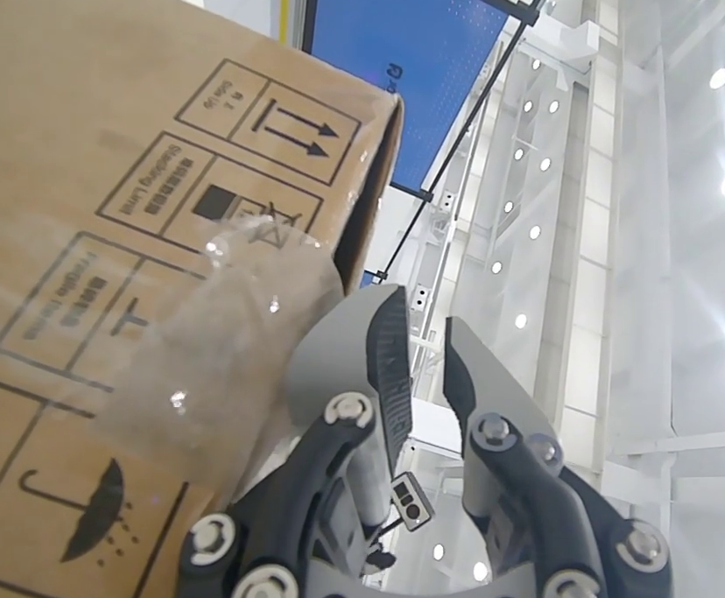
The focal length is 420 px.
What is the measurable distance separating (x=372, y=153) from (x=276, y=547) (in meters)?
0.121

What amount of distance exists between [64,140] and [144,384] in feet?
0.240

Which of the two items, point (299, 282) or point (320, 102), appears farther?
point (320, 102)

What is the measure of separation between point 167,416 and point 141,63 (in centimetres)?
11.2

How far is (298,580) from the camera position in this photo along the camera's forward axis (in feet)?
0.207

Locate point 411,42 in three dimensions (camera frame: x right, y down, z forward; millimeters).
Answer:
(254, -1358, 2238)

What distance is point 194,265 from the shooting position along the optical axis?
0.112 m

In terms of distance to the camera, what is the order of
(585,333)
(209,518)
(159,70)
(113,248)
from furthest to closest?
(585,333) > (159,70) > (113,248) > (209,518)

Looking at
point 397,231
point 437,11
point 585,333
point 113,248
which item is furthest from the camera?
point 585,333

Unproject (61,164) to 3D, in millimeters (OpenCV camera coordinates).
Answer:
(-78, -35, 117)

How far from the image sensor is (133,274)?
0.351ft

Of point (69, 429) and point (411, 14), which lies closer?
point (69, 429)

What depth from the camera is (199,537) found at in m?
0.073

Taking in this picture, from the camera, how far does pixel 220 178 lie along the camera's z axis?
12.7cm

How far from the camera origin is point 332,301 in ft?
0.398

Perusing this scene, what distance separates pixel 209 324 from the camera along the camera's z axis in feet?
0.347

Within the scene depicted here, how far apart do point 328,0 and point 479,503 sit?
2664 mm

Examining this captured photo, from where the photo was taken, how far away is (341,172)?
13.9cm

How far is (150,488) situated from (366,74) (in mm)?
2757

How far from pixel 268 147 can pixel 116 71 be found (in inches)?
1.99

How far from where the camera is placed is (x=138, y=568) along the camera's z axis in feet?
0.260

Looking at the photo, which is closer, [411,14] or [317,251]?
[317,251]

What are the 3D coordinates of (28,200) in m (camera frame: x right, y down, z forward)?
(-0.081, -0.024, 0.110)
